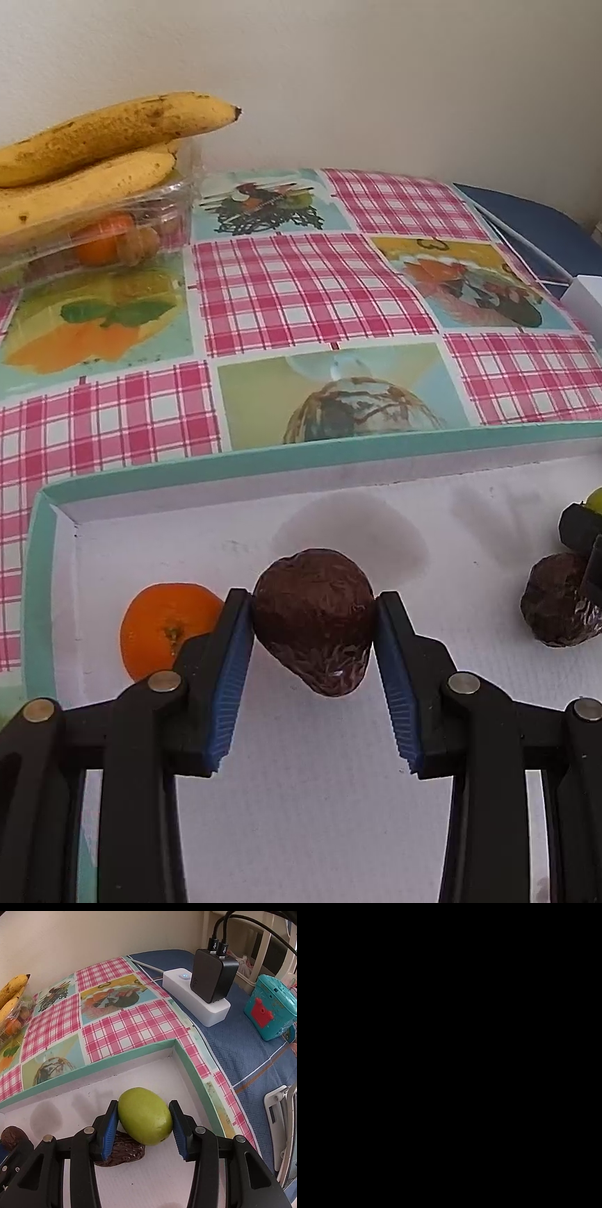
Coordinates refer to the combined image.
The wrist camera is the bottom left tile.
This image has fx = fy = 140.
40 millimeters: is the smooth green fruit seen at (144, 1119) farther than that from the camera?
Yes.
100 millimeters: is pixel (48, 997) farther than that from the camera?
Yes.
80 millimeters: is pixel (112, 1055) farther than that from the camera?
Yes.
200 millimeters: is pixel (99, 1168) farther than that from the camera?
No.
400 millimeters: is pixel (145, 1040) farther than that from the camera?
No.
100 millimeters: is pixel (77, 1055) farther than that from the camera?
Yes.
